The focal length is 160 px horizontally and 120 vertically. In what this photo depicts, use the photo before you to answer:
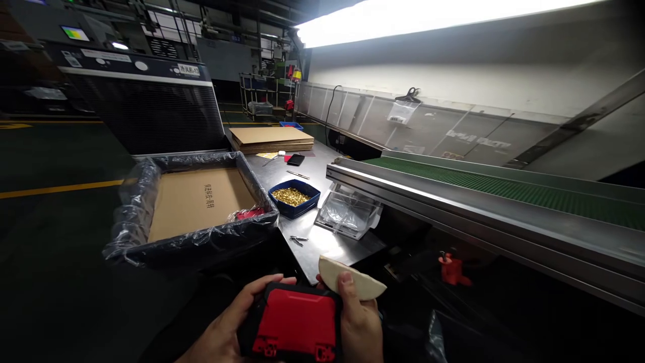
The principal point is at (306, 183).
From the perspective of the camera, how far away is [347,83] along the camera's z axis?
0.957 metres

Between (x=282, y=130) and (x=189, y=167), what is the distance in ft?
2.237

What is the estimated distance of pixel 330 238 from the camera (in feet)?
1.752

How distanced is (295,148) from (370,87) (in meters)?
0.606

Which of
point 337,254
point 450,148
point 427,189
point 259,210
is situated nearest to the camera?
point 427,189

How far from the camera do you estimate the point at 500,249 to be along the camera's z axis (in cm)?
28.7

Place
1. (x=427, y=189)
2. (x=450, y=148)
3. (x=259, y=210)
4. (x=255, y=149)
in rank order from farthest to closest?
(x=255, y=149)
(x=450, y=148)
(x=259, y=210)
(x=427, y=189)

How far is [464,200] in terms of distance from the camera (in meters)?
0.333

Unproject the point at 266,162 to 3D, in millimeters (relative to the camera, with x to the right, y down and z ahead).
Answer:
(-233, -161, 918)

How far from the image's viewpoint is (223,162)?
2.457 ft

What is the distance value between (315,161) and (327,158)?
11.2 cm

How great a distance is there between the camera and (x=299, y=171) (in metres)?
0.862

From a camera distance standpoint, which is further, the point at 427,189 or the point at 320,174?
the point at 320,174

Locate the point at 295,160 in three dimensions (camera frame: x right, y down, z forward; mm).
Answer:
(-68, -189, 976)

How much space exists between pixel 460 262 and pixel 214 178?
2.992 feet

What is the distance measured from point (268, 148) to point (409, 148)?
771mm

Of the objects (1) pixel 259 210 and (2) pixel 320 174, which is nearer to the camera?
(1) pixel 259 210

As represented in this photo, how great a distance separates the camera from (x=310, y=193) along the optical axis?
2.123ft

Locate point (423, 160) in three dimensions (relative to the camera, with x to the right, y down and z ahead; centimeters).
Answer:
(50.8, -13.1, 68.8)

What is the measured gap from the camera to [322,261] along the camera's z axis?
241 millimetres

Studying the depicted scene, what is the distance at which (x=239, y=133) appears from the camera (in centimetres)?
100.0

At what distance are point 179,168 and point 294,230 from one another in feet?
2.056

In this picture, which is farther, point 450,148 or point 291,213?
point 450,148
